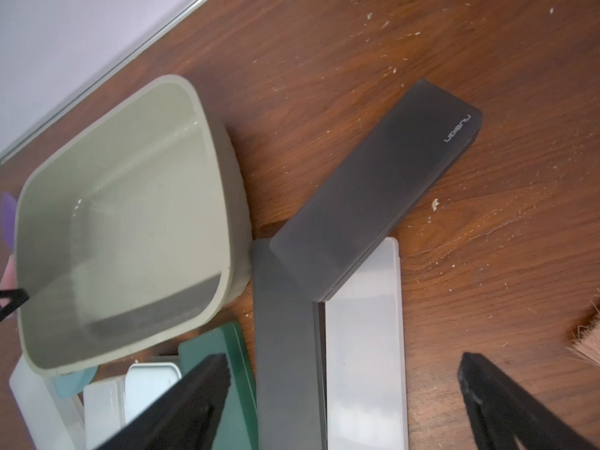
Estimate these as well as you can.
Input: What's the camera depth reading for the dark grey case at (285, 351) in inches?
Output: 9.7 inches
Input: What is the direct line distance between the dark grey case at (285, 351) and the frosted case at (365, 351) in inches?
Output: 3.1 inches
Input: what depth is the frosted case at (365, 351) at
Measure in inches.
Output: 8.4 inches
